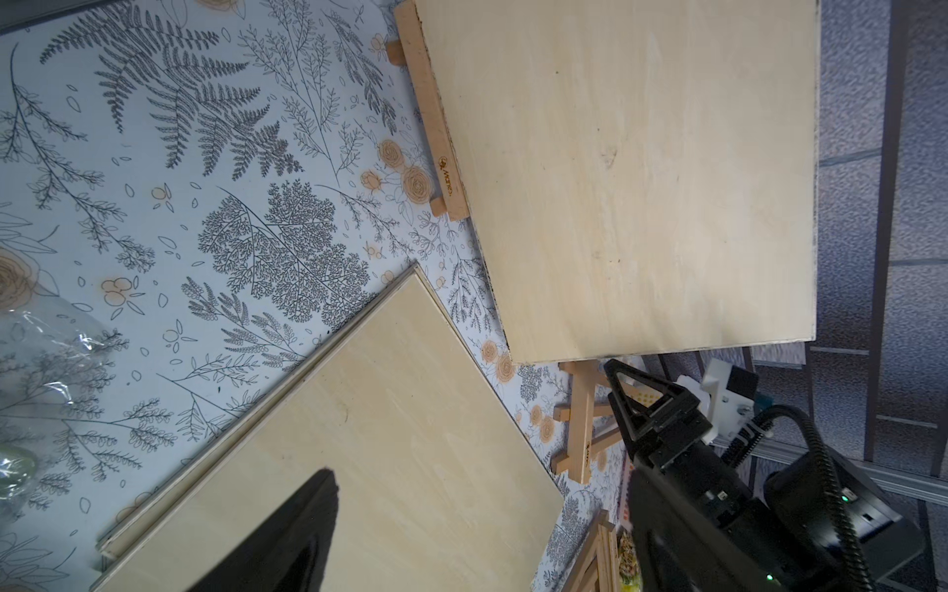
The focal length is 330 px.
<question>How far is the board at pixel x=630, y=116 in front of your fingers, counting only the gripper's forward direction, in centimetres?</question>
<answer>Looks like 25.9cm.</answer>
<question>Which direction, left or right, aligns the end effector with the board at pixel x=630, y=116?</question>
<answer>Easy: right.</answer>
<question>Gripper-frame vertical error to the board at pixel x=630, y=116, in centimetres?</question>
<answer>Shift 8.7cm up.</answer>
